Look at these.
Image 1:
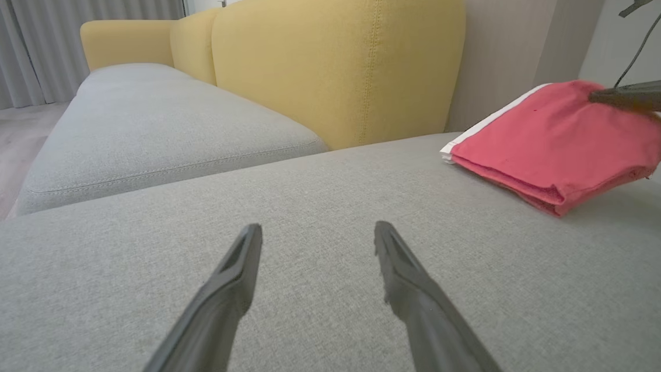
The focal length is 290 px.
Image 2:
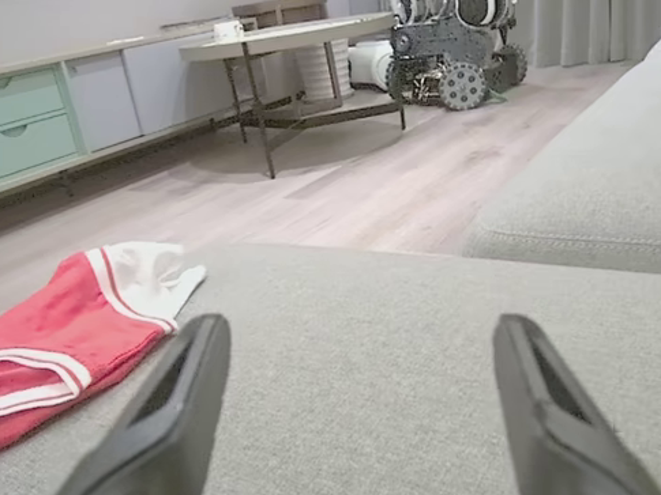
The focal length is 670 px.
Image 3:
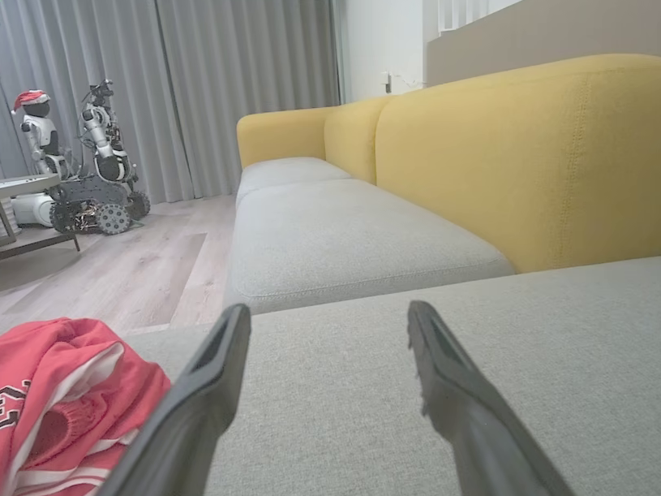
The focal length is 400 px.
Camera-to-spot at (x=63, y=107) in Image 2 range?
roughly 91.0 in
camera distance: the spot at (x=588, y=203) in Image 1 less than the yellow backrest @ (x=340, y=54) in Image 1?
yes
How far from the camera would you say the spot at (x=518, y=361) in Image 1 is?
roughly 5.6 in
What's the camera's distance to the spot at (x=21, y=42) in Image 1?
roughly 91.7 in
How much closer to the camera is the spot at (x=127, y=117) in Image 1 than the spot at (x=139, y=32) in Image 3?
106.9 in
